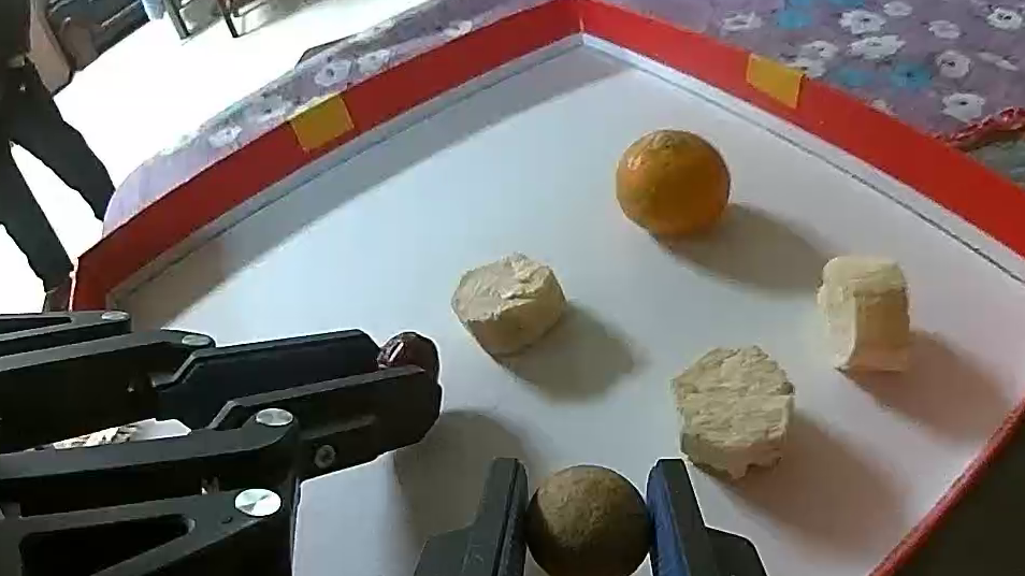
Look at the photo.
Operator: Scanning upward from the bottom edge of the image, which of the chunk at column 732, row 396 or the orange at column 673, row 177 do you hit last?
Robot: the orange
Operator: Would the chunk appear on the left or right if this photo were shown unmirrored?
Robot: right
Operator: In 'the brown round fruit at column 589, row 527 is ___ the camera than the orange at column 673, row 177', which phrase, closer to or farther from, would make the sentence right?
Robot: closer to
